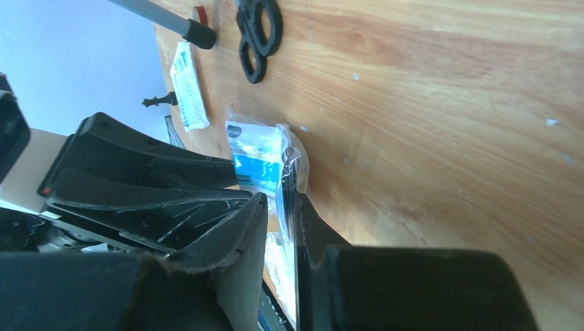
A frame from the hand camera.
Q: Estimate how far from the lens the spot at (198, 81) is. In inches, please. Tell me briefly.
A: The depth of the spot at (198, 81) is 13 inches.
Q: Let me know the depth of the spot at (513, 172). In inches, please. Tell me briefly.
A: The spot at (513, 172) is at a depth of 3 inches.
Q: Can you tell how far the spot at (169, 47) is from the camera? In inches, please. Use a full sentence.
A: The range from the camera to the spot at (169, 47) is 18 inches.
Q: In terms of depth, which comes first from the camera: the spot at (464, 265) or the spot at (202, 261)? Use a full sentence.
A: Between the spot at (202, 261) and the spot at (464, 265), the nearer to the camera turns out to be the spot at (464, 265).
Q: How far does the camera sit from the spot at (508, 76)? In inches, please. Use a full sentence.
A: Relative to the camera, the spot at (508, 76) sits at a depth of 3 inches.
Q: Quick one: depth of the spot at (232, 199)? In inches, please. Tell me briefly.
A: The camera depth at the spot at (232, 199) is 8 inches.
